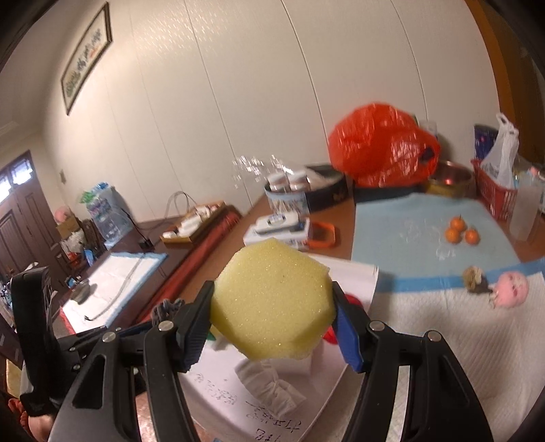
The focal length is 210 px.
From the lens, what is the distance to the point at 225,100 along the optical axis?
2.359 feet

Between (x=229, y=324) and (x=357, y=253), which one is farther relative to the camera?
(x=357, y=253)

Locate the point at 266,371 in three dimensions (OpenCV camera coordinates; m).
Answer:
(-0.005, 0.164, 0.203)

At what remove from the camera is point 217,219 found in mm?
923

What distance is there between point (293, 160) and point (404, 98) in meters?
0.496

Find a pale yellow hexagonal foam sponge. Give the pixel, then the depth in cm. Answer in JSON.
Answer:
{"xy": [270, 300], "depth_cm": 9.1}

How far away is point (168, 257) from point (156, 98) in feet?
2.585

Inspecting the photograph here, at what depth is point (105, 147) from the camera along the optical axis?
3.609 ft

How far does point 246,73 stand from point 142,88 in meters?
0.627

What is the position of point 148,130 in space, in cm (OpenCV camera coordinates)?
(-66.5, -54.1, 91.0)

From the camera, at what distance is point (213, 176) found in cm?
95.2

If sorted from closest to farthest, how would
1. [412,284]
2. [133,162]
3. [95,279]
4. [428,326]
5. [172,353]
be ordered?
[172,353] < [428,326] < [412,284] < [95,279] < [133,162]

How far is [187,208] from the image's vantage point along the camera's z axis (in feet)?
3.720

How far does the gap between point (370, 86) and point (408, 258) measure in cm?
57.5

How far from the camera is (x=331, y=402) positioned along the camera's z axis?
0.577 ft

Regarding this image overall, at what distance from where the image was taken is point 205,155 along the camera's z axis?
0.900 metres

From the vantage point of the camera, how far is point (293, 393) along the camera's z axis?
0.182 m

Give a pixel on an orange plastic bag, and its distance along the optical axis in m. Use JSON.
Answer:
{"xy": [381, 146], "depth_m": 0.441}

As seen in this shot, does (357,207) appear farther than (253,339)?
Yes
